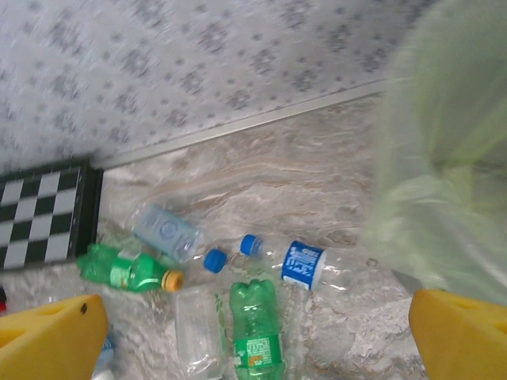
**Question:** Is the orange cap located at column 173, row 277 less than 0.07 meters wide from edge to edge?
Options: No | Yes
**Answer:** Yes

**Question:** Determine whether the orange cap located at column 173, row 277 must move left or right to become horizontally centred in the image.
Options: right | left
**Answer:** right

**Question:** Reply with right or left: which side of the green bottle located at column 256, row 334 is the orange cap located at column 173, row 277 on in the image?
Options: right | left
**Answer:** left

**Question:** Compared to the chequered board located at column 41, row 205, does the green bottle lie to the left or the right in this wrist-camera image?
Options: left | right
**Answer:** right

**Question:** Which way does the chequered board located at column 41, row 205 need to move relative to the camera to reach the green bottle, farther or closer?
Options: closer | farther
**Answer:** closer

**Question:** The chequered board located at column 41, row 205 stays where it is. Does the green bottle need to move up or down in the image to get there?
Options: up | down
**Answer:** up

